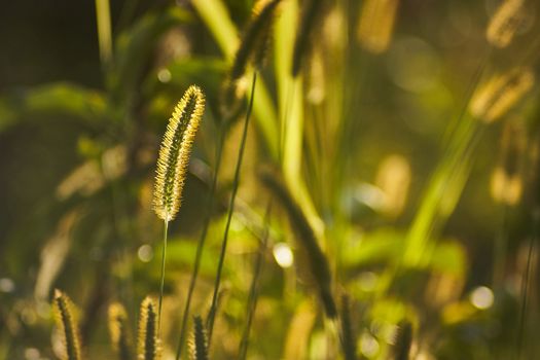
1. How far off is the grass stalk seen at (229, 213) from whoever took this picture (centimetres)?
69.7
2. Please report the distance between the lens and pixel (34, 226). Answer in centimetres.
90.4
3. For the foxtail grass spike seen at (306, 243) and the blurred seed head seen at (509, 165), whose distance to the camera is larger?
blurred seed head
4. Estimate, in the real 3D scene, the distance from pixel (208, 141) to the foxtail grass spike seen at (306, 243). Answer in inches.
8.7
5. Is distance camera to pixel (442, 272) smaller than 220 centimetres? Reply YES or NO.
YES
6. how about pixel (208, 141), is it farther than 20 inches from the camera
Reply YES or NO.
YES
